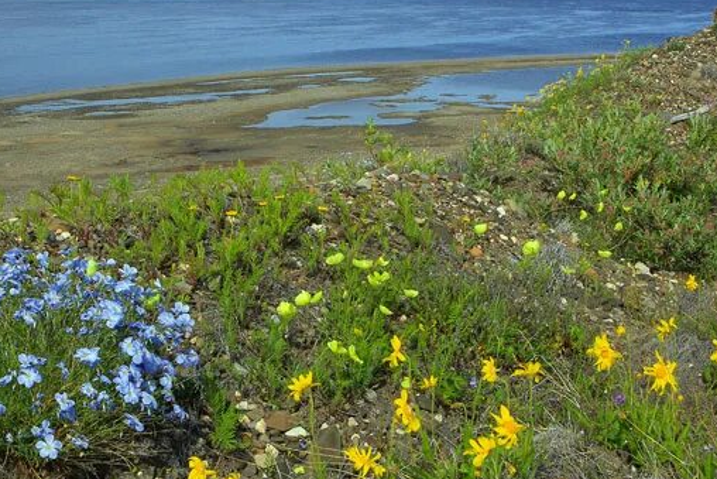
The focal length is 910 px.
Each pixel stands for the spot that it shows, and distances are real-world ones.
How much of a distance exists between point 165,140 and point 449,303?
9.91m

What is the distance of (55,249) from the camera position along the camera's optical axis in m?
5.01

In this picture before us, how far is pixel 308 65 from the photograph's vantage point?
27087mm

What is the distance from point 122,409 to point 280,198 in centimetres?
234

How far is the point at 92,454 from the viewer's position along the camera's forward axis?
3.56 m

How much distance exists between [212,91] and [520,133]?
13236mm

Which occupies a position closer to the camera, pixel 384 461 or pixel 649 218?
pixel 384 461

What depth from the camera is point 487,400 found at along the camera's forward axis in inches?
165

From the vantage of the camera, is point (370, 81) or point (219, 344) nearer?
point (219, 344)

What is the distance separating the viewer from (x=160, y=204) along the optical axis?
5451mm

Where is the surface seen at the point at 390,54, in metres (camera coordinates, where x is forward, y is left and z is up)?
(31.37, -1.05, 6.26)

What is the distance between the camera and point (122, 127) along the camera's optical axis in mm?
15203

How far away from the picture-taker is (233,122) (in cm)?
1588

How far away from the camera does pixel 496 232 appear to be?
6.33 meters

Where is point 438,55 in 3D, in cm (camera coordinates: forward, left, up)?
(3089, -263, 610)

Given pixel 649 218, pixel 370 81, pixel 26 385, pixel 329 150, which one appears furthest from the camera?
pixel 370 81

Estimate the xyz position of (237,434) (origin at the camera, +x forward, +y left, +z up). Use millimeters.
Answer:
(4002, 535, -862)

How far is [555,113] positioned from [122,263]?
632 centimetres

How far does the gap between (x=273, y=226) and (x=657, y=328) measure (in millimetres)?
2149

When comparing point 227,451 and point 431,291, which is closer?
point 227,451

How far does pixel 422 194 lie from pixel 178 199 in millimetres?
1842

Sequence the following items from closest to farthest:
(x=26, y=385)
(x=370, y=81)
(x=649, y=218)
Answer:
(x=26, y=385), (x=649, y=218), (x=370, y=81)

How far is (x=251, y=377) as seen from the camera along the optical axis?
429 centimetres
